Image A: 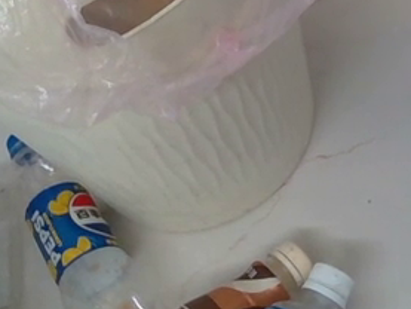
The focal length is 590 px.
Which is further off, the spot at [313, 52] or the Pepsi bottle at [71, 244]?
the spot at [313, 52]
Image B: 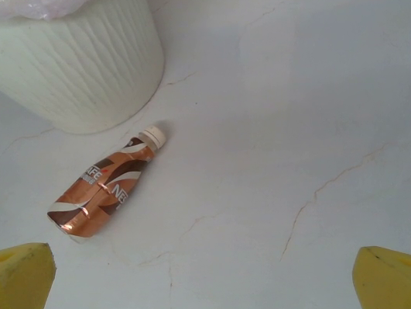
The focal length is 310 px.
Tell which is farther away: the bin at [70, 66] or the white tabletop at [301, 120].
the white tabletop
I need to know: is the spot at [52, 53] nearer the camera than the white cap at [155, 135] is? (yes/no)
yes
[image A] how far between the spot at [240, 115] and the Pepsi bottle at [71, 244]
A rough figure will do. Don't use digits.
eighteen centimetres
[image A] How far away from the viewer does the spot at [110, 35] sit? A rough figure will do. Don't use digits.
twenty-six centimetres
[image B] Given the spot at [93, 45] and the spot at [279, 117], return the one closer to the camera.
the spot at [93, 45]
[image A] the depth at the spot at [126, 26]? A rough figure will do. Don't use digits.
twenty-six centimetres
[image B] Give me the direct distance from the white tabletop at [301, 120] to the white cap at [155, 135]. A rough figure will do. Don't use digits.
nineteen centimetres
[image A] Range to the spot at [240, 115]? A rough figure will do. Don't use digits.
thirty-seven centimetres
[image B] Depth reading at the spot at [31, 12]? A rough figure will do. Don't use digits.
twenty-three centimetres
